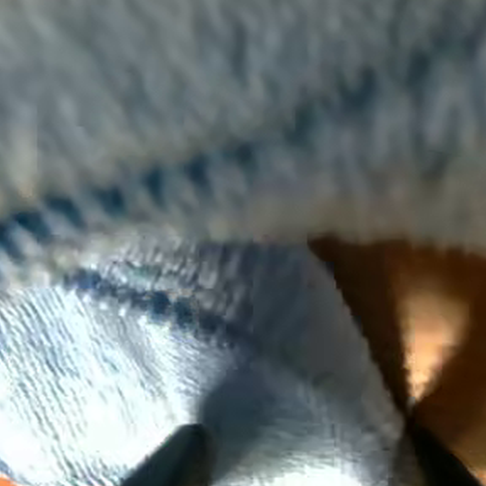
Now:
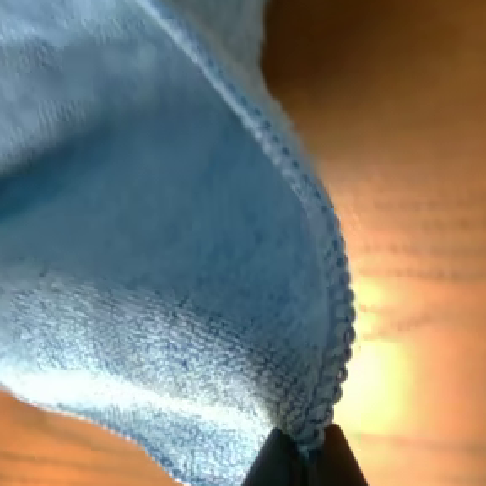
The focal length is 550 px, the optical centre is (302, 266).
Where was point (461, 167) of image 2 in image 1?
out of view
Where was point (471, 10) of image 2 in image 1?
out of view
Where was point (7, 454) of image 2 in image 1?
out of view
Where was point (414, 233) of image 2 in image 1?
out of view
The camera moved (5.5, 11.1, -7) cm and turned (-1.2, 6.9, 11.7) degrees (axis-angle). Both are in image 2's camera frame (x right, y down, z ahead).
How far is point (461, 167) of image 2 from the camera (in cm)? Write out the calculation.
Match in image 1: out of view, so can't triangulate
Depth by eye: about 17.5 cm
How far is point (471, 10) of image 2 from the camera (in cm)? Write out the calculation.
Match in image 1: out of view, so can't triangulate
Depth by eye: about 15.5 cm
